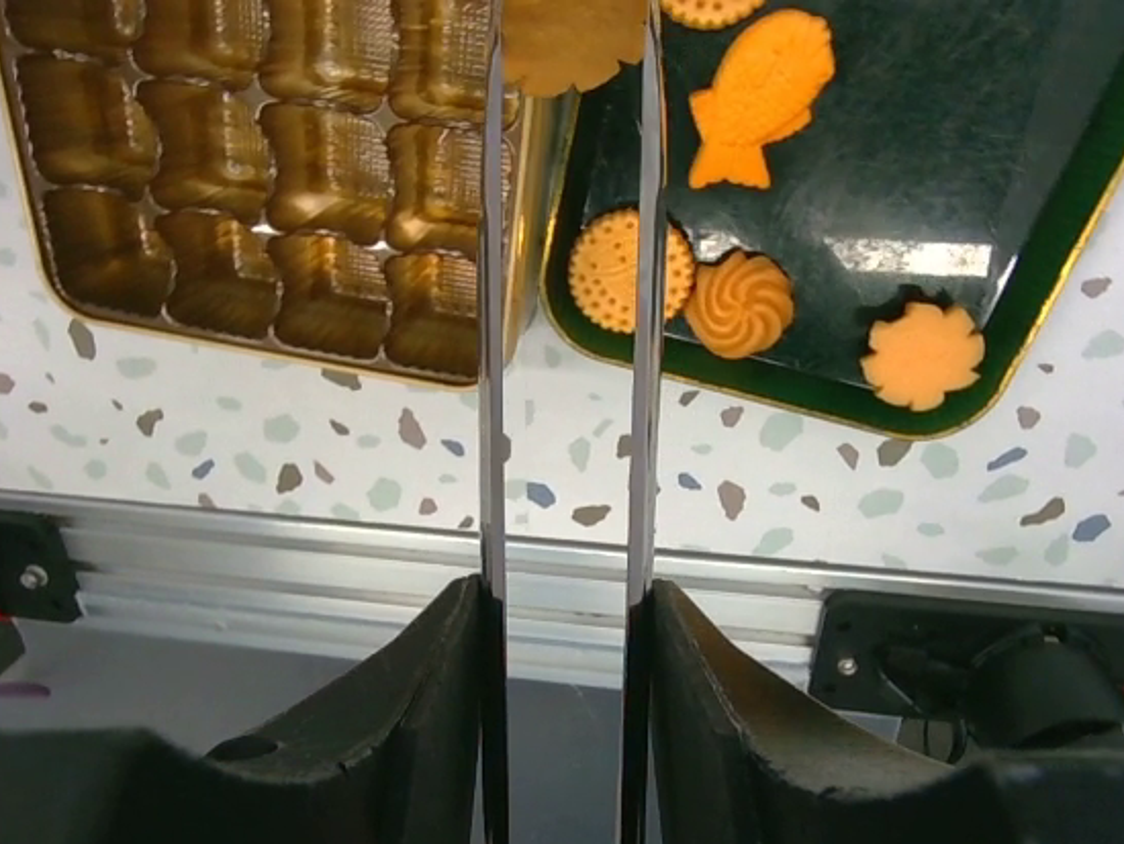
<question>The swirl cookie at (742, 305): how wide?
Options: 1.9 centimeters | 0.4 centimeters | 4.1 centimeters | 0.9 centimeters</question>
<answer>4.1 centimeters</answer>
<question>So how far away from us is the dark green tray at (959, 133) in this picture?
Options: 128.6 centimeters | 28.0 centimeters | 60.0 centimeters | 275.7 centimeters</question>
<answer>28.0 centimeters</answer>
